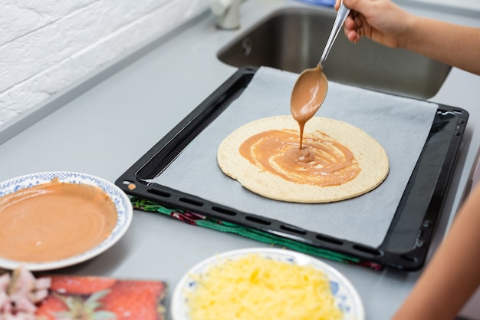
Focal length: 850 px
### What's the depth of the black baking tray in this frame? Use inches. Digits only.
44.3

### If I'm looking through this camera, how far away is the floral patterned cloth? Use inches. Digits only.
42.9

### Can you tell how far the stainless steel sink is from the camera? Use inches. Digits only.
69.5

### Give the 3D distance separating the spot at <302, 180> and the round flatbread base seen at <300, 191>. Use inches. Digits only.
1.2

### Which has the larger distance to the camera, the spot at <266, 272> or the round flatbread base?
round flatbread base

